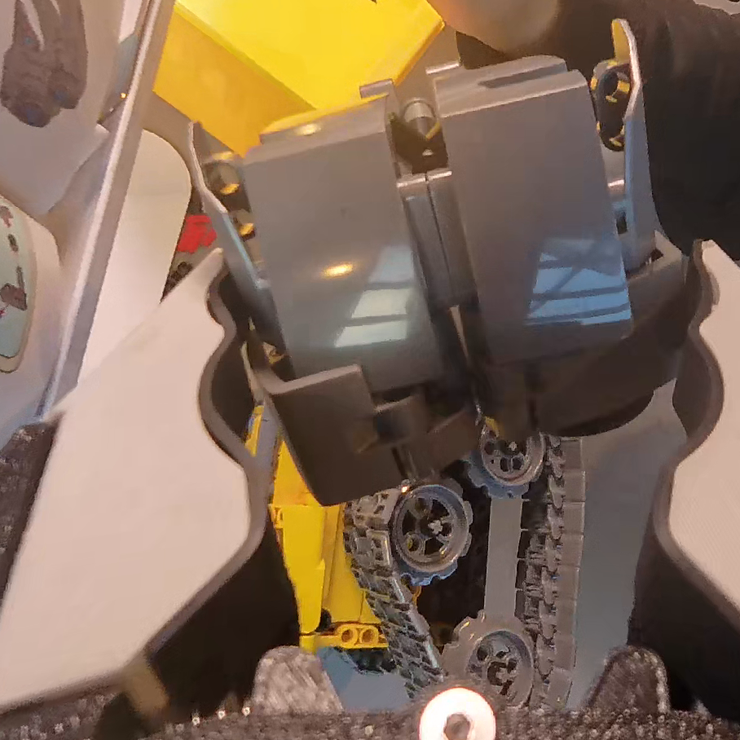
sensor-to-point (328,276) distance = 111 millimetres
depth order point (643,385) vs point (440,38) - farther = point (440,38)
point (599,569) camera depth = 423 millimetres
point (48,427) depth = 95 millimetres
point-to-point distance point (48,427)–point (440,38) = 425 millimetres
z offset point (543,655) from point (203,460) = 162 millimetres
